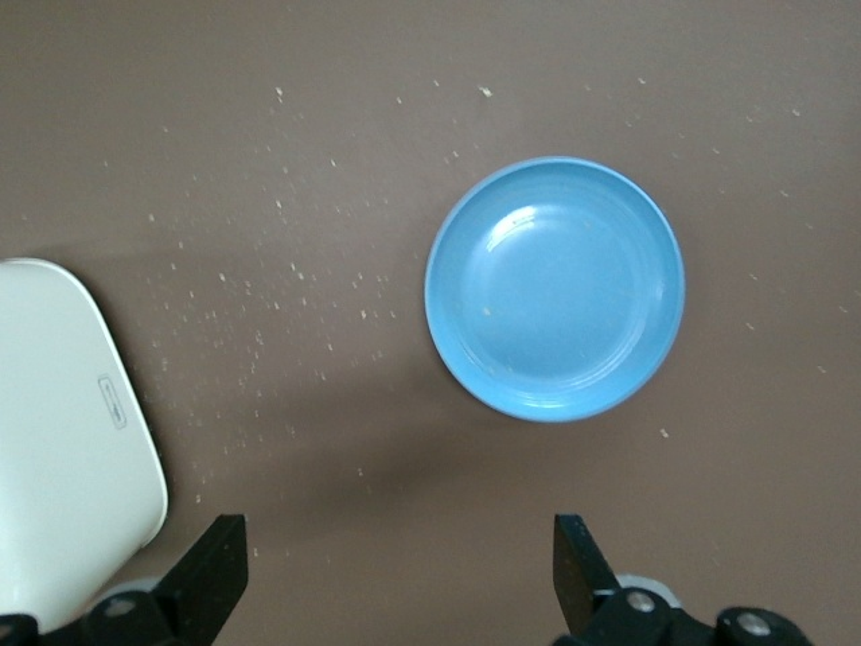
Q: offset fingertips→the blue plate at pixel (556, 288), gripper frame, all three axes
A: 10 centimeters right, then 7 centimeters up, then 25 centimeters forward
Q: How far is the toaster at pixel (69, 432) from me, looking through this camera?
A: Approximately 31 centimeters
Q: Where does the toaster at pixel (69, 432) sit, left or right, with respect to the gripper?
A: Left
